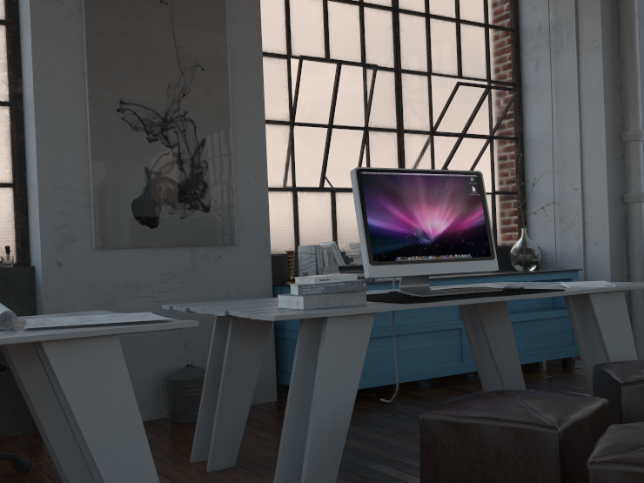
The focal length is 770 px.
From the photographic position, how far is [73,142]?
4.22 meters

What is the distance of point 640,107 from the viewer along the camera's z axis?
18.7 ft

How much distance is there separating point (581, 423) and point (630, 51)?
4.31 meters

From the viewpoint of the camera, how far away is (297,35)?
5.34 meters

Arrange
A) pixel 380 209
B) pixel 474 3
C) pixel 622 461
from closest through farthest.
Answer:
1. pixel 622 461
2. pixel 380 209
3. pixel 474 3

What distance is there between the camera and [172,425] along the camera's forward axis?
13.7ft

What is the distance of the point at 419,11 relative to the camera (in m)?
5.91

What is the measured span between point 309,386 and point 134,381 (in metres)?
1.85

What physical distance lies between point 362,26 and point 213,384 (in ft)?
10.4

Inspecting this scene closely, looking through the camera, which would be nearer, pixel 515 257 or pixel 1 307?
pixel 1 307

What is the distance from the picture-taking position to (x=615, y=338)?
3456mm

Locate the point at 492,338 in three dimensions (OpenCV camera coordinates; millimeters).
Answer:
(914, 519, 4101)

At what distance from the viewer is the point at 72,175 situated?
4.21 meters

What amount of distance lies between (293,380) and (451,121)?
3.61m

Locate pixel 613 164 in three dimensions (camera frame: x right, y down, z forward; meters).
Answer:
(2.18, -0.57, 5.71)

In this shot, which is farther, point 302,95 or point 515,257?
point 515,257

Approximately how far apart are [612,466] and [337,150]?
13.3 feet

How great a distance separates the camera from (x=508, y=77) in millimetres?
6366

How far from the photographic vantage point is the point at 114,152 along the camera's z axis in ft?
14.1

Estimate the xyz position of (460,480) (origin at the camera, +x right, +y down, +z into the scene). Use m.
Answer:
(0.40, 0.70, 2.21)

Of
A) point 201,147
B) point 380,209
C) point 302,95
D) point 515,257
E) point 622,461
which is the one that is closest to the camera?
point 622,461

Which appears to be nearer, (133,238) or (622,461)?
(622,461)

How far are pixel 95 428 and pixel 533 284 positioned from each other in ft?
8.19
